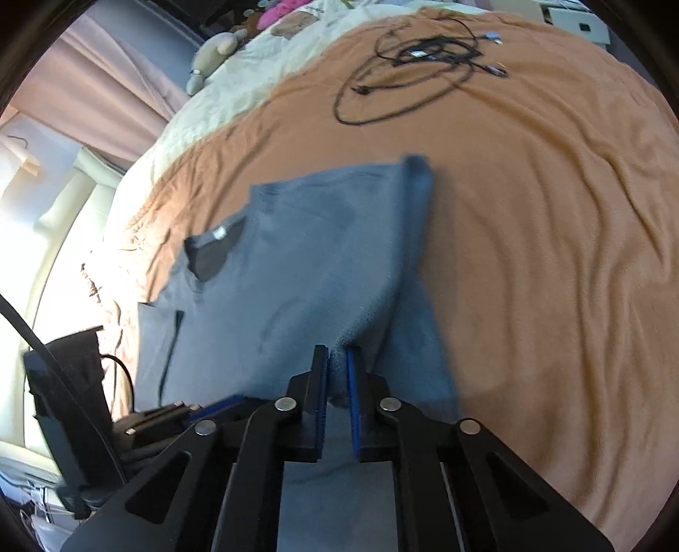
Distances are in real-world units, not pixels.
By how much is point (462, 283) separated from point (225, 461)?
0.500ft

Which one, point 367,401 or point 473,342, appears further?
point 473,342

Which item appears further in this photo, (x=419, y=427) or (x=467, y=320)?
(x=467, y=320)

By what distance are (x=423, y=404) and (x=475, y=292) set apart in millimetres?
72

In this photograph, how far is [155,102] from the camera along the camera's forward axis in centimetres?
83.0

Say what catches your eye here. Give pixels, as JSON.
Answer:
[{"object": "coiled black cable", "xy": [408, 72]}]

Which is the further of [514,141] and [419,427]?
[514,141]

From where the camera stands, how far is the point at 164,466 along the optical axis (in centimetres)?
4.9

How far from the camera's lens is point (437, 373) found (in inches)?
5.50

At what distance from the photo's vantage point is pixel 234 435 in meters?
0.070

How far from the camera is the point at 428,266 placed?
16.7 cm

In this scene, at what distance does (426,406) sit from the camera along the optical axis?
0.134m

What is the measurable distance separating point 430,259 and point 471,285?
0.033 metres

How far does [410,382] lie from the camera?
0.472 ft

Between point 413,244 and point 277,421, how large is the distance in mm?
139

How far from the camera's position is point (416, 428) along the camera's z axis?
70 mm

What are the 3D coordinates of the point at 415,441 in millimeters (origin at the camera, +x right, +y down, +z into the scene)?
(22, 44, 64)

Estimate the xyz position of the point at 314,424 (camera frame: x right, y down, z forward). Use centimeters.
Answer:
(-0.7, 4.3, 7.5)
